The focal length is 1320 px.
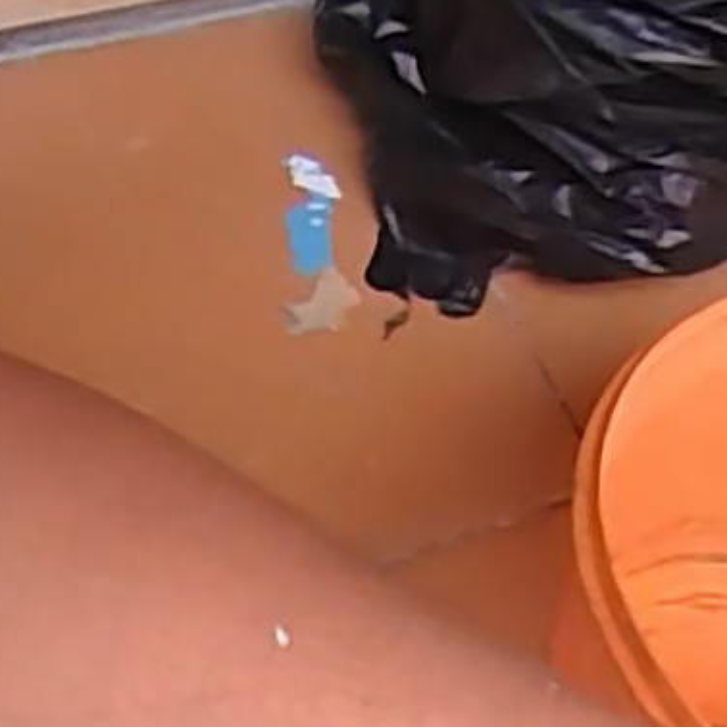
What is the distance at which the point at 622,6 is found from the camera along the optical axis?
24.84 inches

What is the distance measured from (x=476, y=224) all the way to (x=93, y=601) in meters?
0.488

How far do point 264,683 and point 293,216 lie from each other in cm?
54.8

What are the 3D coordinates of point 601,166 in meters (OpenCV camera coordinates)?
(0.119, -0.100, 0.664)

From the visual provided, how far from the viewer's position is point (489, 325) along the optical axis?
703 millimetres

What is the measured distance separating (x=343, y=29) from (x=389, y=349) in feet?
0.669

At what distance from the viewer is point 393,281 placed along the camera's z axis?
72.9 cm

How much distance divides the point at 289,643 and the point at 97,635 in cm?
3.6

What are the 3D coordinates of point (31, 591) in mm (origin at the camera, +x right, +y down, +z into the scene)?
(-61, 42, 243)

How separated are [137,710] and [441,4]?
54.9 centimetres

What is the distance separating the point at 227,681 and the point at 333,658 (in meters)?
0.019

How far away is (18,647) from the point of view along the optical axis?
242 millimetres

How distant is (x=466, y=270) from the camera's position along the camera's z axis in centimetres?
72.7

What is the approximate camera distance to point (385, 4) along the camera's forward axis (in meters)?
0.764

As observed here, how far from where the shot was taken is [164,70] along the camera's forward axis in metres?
0.827

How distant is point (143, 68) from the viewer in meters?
0.827

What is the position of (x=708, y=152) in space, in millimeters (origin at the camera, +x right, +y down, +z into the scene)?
(171, -105, 657)

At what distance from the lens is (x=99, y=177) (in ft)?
2.495
